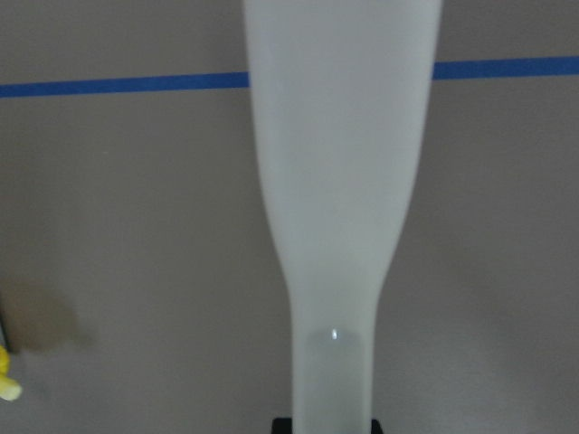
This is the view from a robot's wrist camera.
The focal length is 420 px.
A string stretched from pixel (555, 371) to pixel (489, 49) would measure 8.5 inches.
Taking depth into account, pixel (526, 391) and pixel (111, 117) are 14.1 inches apart.
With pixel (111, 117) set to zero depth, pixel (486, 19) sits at -3.0 inches.
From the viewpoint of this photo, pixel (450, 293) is 11.2 inches away.
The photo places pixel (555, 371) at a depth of 11.1 inches.
